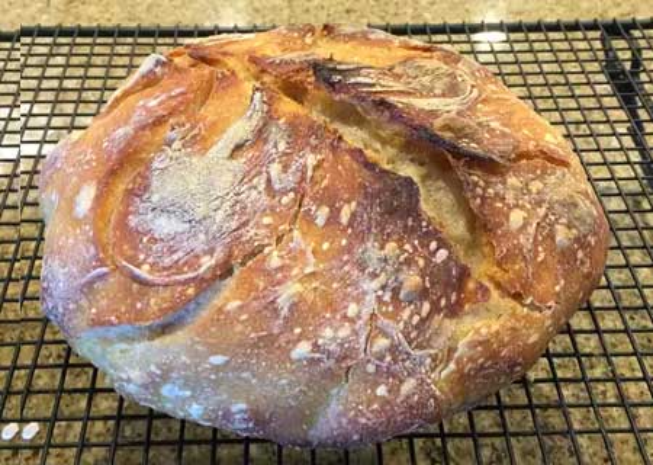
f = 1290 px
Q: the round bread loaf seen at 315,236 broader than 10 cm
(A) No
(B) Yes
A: B
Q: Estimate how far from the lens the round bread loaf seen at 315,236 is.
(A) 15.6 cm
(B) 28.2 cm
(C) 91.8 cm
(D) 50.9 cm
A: D
